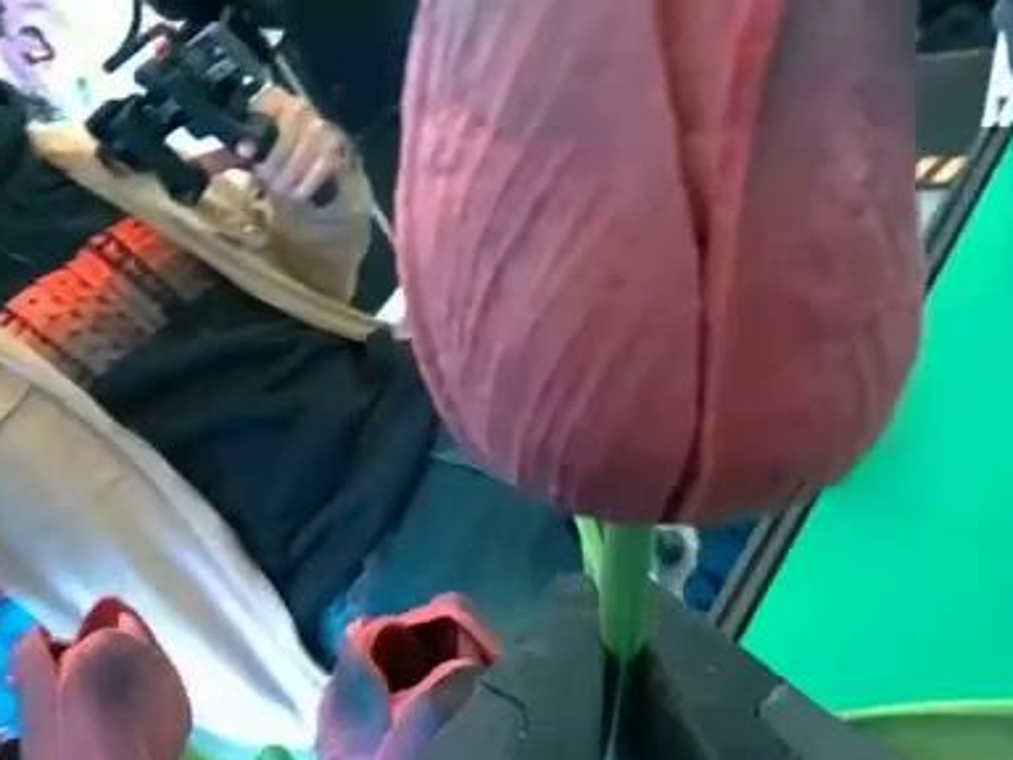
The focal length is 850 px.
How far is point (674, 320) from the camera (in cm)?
7.4
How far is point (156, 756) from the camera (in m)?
0.196
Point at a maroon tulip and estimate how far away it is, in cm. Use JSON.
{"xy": [101, 690], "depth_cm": 18.9}
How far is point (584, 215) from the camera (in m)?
0.073
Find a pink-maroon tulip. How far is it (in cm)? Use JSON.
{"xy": [663, 262], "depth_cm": 7.3}
